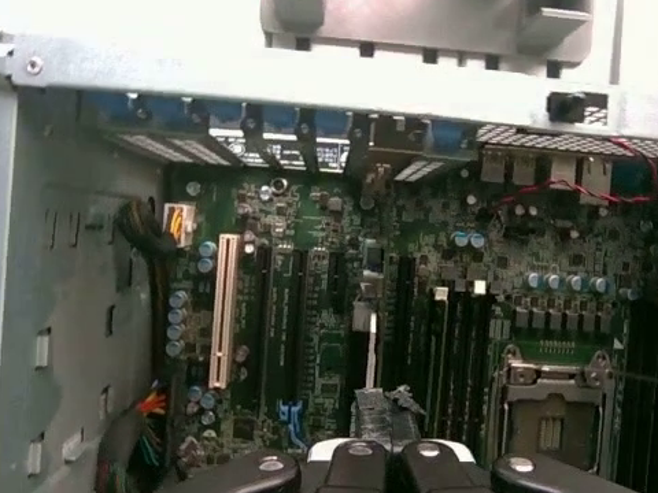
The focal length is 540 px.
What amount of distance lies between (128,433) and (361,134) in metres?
0.175

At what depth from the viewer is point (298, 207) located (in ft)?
1.034

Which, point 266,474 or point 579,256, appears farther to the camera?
point 579,256

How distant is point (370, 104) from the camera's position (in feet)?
0.535

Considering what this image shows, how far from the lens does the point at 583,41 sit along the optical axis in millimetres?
326

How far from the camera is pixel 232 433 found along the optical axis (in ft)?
1.043

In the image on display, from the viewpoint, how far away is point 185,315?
31.4 cm

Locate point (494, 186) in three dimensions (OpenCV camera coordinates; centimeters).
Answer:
(9.7, -3.5, 31.0)

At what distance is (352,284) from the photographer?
1.032 feet

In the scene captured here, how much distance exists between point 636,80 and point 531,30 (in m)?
0.084

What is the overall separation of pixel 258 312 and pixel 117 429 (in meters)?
0.094

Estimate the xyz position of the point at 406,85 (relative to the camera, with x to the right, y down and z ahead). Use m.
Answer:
(0.024, -0.049, 0.163)

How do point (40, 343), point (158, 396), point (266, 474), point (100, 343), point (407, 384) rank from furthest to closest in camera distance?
1. point (407, 384)
2. point (158, 396)
3. point (100, 343)
4. point (40, 343)
5. point (266, 474)

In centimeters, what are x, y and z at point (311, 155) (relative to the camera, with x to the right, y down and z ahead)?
(-0.8, -4.2, 24.6)

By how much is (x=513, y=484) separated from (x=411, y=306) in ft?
0.720

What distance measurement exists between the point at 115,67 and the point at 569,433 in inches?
12.09

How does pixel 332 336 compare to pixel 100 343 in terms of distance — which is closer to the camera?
pixel 100 343

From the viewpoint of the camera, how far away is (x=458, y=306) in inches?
12.23

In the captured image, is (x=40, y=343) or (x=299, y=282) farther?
(x=299, y=282)

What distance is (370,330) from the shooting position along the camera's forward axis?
242mm

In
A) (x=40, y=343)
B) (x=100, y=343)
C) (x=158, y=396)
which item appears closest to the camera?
(x=40, y=343)

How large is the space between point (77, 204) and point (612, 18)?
33.0 centimetres

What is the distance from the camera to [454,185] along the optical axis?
0.313 m
